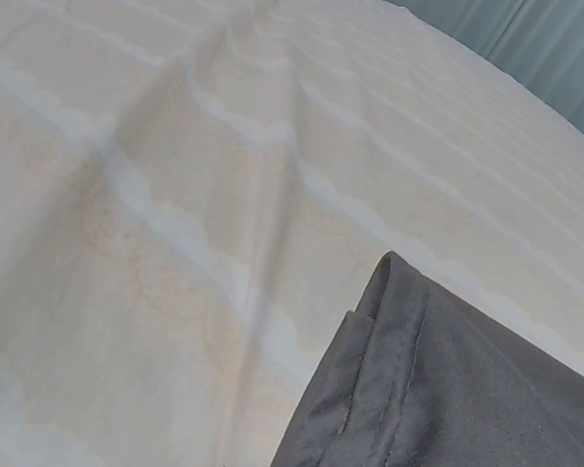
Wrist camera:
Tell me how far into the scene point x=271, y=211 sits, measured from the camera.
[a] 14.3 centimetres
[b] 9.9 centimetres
[a]
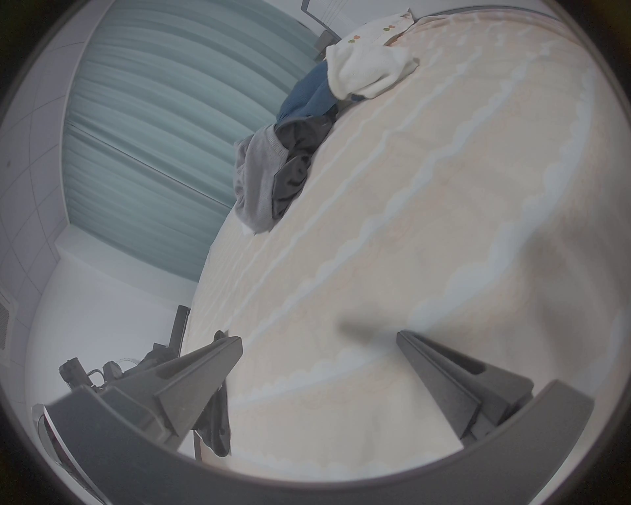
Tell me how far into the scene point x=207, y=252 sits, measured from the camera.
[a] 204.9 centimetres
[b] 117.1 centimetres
[a]
